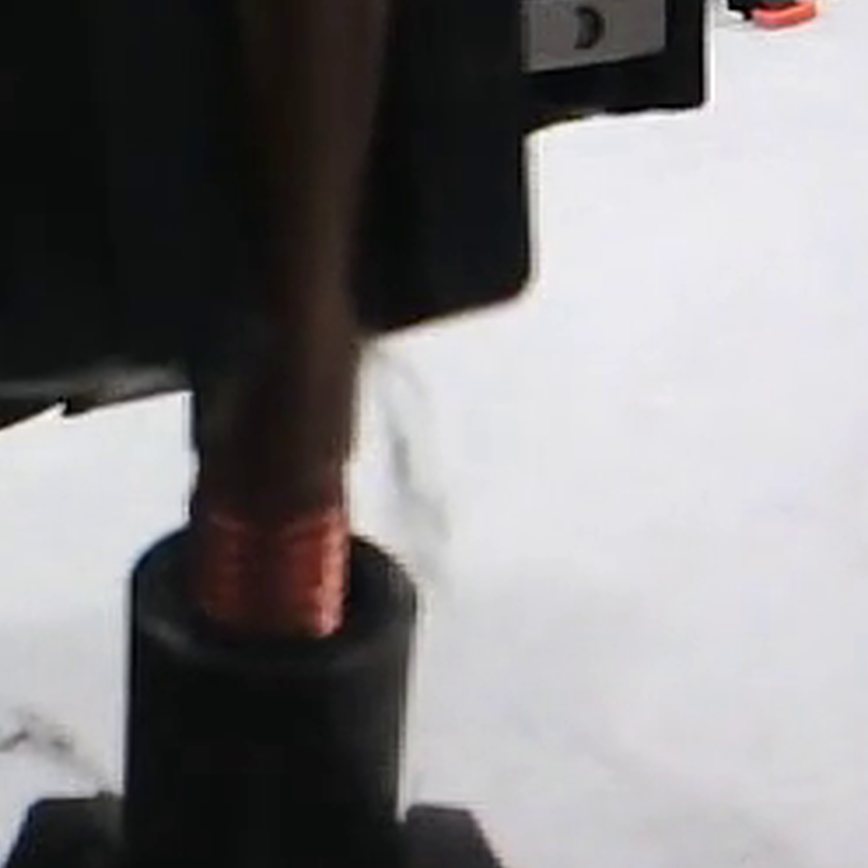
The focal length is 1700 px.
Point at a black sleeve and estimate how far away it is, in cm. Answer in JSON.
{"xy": [271, 817], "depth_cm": 10.1}
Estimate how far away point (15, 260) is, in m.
0.085
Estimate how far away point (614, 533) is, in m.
0.350
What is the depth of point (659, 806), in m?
0.279
